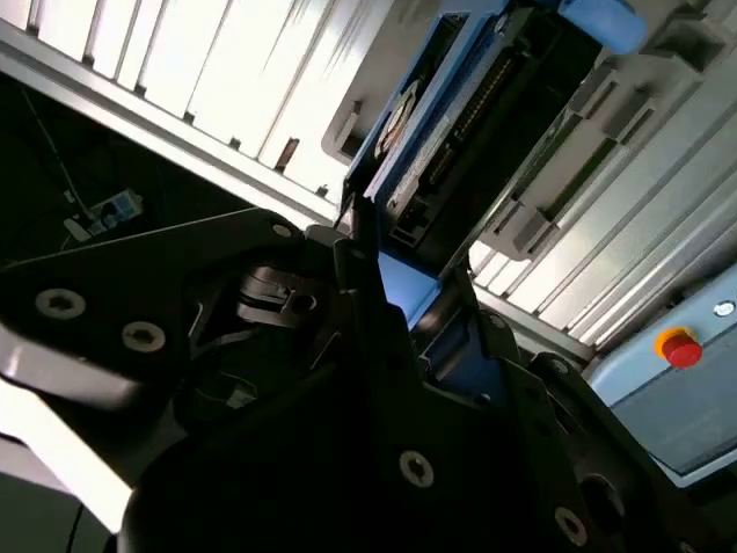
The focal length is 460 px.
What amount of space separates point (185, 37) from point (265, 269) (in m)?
0.305

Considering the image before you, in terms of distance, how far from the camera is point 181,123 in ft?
1.182

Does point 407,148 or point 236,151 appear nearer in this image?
point 407,148

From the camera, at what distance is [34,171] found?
3.979 feet

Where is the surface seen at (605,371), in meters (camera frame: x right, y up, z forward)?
(0.229, -0.092, 0.441)

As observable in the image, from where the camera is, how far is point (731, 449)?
0.497 metres

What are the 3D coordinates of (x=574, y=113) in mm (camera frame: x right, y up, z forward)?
(154, 123, 342)

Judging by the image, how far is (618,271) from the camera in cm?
42.5

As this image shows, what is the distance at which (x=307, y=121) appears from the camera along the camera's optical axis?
36.0cm

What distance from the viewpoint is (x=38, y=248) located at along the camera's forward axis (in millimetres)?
1324

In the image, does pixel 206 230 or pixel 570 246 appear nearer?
pixel 206 230

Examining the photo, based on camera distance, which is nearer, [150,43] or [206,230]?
[206,230]

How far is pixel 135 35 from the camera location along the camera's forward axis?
328 mm

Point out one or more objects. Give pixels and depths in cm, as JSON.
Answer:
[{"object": "disk", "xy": [462, 126], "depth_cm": 12.4}]

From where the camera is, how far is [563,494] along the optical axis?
7.3cm

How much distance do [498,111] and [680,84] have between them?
1.032 feet

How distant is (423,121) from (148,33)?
28.8 cm
